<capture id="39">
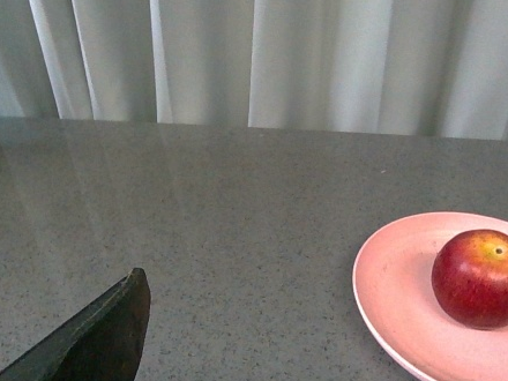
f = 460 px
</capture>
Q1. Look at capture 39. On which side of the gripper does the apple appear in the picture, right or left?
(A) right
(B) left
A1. A

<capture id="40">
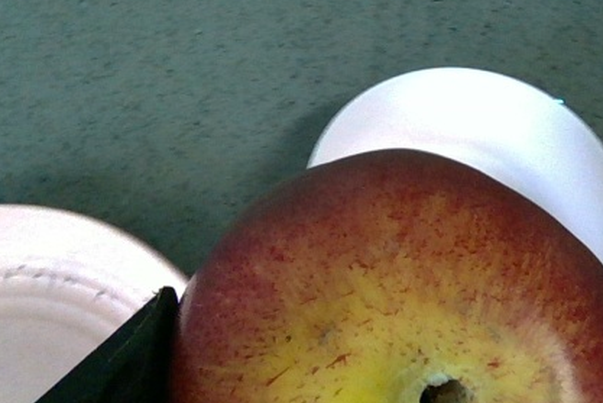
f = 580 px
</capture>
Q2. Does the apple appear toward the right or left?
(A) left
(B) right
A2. B

